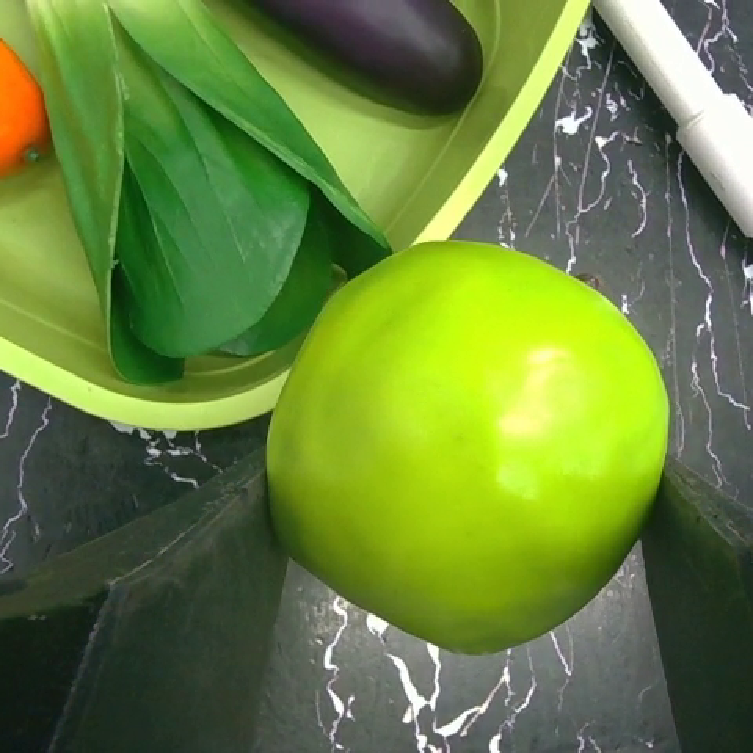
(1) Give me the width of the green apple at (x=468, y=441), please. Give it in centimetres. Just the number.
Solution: 6.8
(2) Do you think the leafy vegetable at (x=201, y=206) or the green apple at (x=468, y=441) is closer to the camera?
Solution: green apple
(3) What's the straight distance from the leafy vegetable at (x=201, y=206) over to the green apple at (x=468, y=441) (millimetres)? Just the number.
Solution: 153
